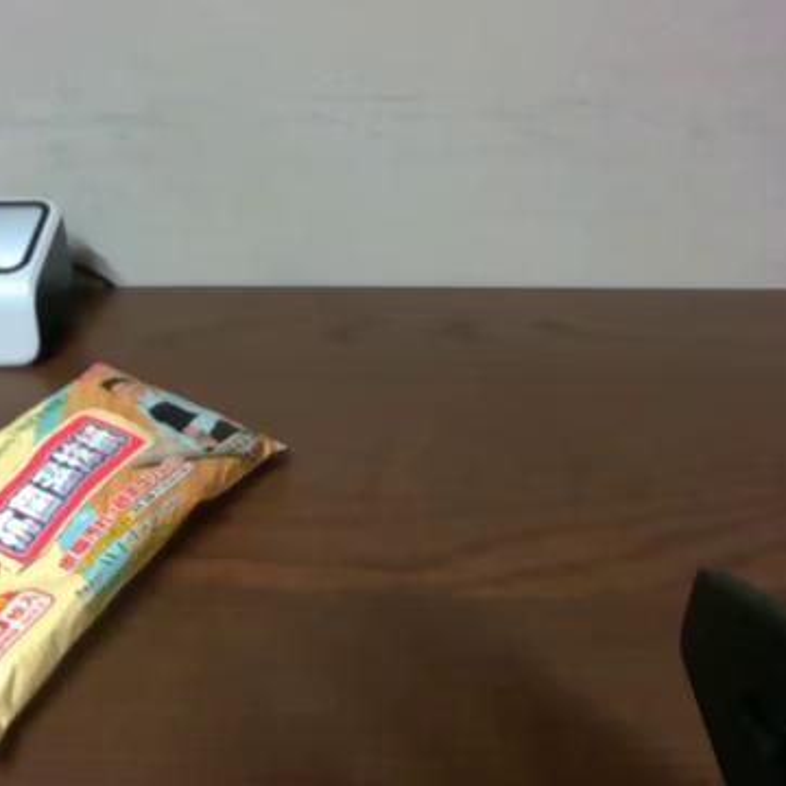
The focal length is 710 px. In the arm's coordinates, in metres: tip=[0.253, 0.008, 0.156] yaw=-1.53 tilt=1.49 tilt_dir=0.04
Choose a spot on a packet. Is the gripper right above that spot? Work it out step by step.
Packet: at (57, 505)
Where the gripper would land: below the picture
Gap right in the picture ≈ -0.111 m
Gap up in the picture ≈ 0.179 m
Picture right, in the arm's axes = (cos(yaw), sin(yaw)) = (cos(-1.53), sin(-1.53)) = (0.041, -0.999)
Picture up, in the arm's axes = (-sin(yaw), cos(yaw)) = (0.999, 0.041)
Move = gap right × picture right + gap up × picture up = -0.111 × (0.041, -0.999) + 0.179 × (0.999, 0.041) = (0.174, 0.118) m
Target = tip + move = (0.253, 0.008) + (0.174, 0.118) = (0.427, 0.126) m
Length of the move = √(0.174² + 0.118²) = 0.210 m
Lined up (within 0.02 m)? 0.210 ≥ 0.02, so no
